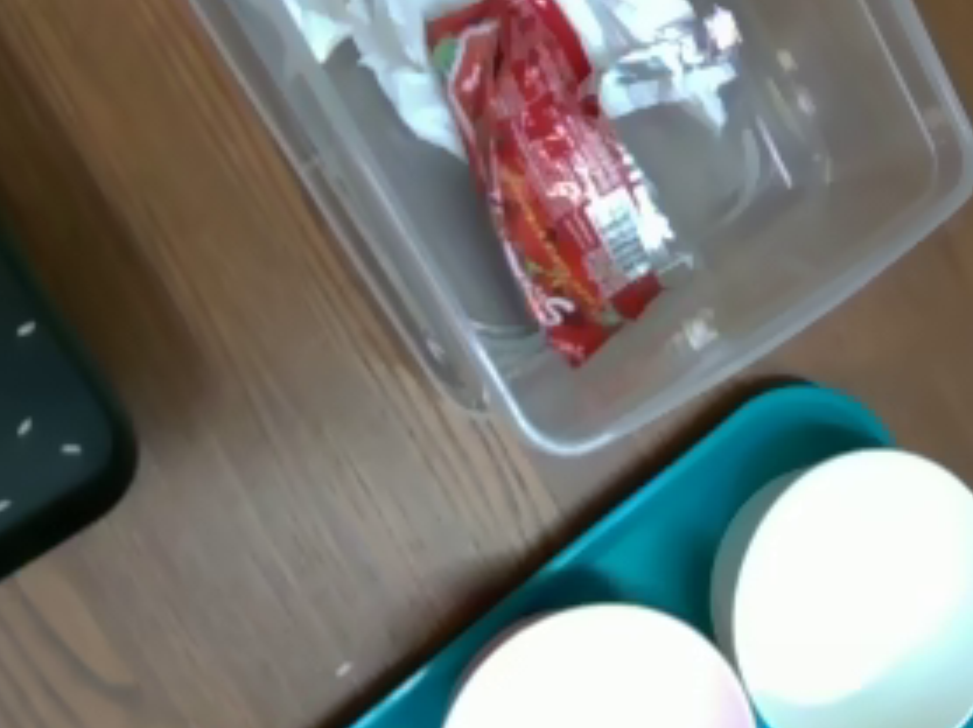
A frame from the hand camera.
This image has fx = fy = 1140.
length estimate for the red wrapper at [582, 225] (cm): 12.6
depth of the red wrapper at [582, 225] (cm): 41.1
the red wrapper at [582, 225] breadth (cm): 5.1
